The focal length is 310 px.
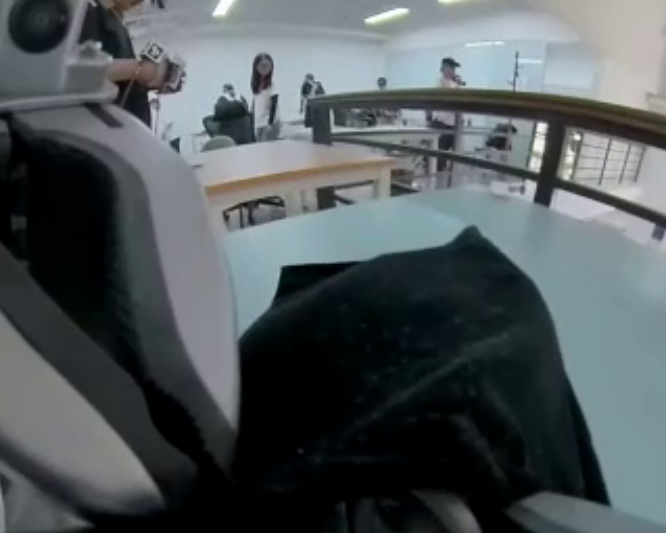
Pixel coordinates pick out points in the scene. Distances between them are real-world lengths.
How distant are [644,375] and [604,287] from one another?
17.6 cm

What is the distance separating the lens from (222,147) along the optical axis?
8.527 ft

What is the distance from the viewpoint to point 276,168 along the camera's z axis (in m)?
1.132

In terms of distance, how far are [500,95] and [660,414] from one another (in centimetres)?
98.4

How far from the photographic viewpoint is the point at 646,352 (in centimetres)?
22.9

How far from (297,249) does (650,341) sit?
48.1cm

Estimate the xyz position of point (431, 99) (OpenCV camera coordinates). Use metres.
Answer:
(0.338, -0.631, 1.099)

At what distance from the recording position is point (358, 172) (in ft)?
3.909

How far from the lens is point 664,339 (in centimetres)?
23.9

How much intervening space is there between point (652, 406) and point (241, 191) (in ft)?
3.577

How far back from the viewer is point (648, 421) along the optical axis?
6.36 inches

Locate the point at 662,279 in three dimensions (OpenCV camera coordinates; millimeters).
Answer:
(533, -5, 353)

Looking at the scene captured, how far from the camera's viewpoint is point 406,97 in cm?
122.2

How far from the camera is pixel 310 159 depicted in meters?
1.236

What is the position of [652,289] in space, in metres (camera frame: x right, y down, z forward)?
(0.472, 0.013, 0.330)

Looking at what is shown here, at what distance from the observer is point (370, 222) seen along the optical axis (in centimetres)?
55.7
